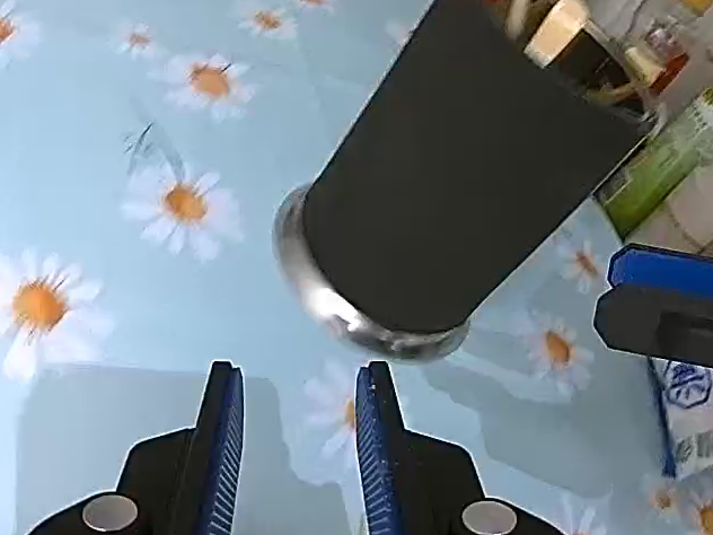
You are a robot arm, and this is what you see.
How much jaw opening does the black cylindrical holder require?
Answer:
approximately 98mm
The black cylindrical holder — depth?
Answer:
approximately 262mm
